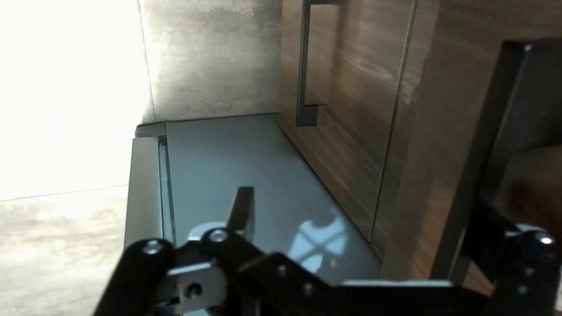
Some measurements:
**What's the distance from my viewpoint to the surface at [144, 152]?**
0.701 m.

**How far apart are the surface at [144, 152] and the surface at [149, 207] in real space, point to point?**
0.181 m.

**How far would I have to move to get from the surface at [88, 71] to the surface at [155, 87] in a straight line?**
0.129 m.

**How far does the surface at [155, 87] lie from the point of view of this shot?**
0.783 m.

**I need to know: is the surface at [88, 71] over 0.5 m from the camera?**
Yes.

